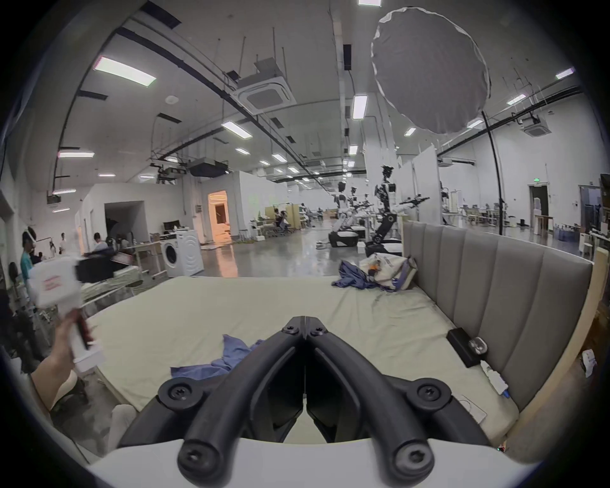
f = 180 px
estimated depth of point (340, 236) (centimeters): 427.7
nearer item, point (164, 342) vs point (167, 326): point (164, 342)
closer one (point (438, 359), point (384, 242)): point (438, 359)
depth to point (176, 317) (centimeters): 73.6
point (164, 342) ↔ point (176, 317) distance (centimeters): 22.6
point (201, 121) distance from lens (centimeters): 451.0
